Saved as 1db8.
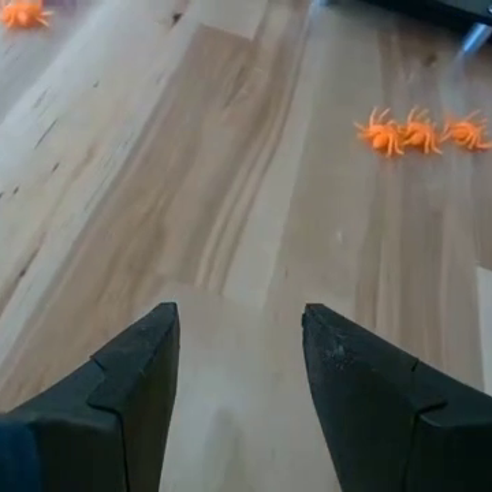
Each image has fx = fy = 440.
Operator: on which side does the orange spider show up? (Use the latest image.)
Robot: right
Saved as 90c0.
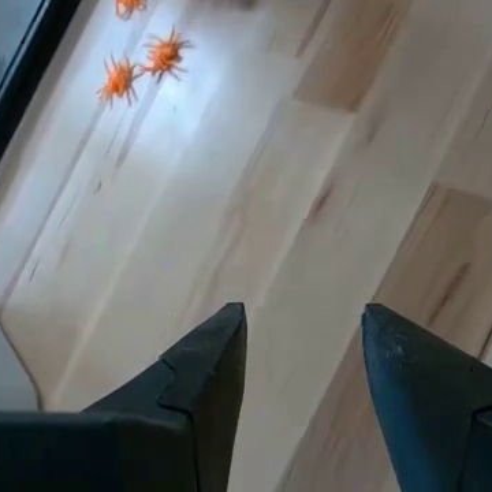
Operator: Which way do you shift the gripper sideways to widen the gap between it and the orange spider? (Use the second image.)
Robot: right
